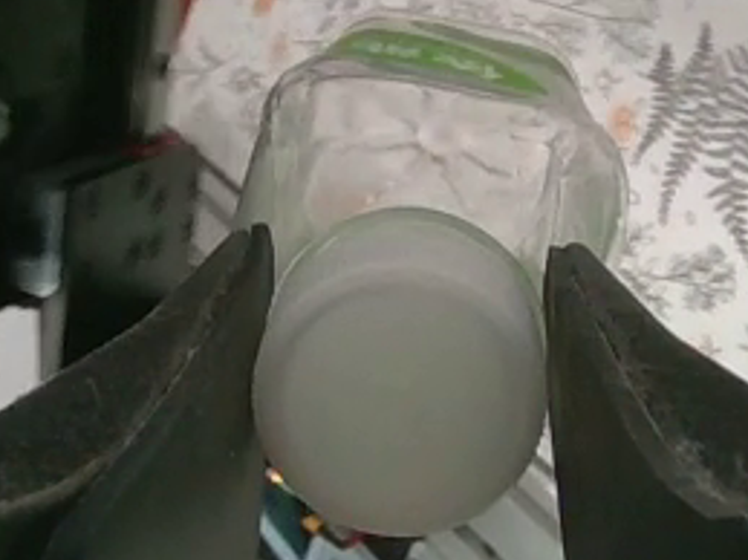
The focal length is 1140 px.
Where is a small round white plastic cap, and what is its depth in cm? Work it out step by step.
Position in the image: (399, 373)
Edge pixels: (399, 209), (399, 535)
Size in pixels = 535 - 209 = 326 px
True size ≈ 3.7 cm
Distance = focal length × true size / size in pixels = 1140 × 3.7 / 326 = 12.9 cm
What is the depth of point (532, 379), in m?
0.125
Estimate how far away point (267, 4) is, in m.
0.663
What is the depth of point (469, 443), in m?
0.125
